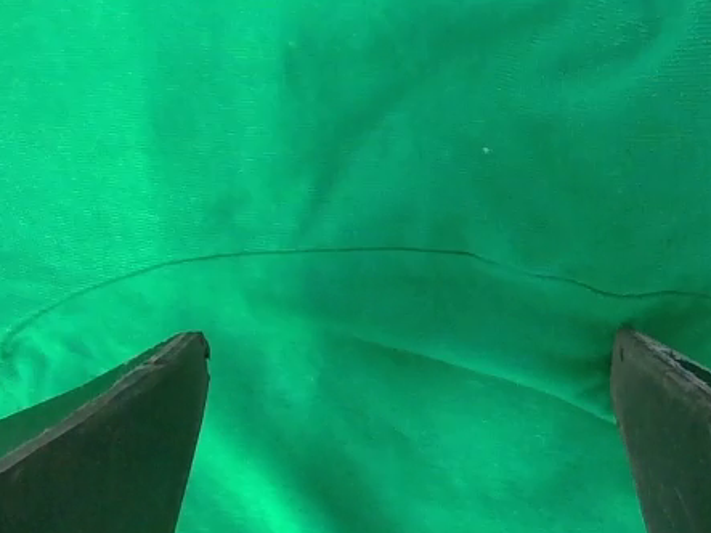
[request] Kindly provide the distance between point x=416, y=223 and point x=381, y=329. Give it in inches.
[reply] 1.1 inches.
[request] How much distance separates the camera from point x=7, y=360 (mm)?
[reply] 210 millimeters.
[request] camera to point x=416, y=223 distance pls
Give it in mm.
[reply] 156 millimeters.
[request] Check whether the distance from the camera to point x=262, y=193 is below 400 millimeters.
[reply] Yes.
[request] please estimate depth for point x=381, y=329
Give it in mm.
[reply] 164 millimeters.
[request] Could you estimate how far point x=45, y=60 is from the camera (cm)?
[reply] 18.4 centimeters.
